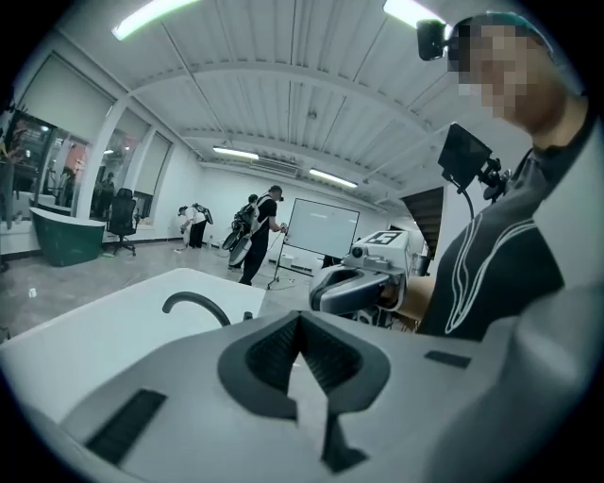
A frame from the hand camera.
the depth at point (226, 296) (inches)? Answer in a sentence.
Point (226, 296) appears at a camera distance of 34.4 inches.

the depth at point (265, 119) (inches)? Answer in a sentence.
Point (265, 119) appears at a camera distance of 75.6 inches.

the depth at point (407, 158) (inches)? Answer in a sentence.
Point (407, 158) appears at a camera distance of 75.2 inches.

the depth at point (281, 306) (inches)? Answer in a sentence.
Point (281, 306) appears at a camera distance of 72.8 inches.

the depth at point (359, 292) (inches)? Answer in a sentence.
Point (359, 292) appears at a camera distance of 5.6 inches.

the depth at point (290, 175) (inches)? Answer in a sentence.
Point (290, 175) appears at a camera distance of 143.2 inches.

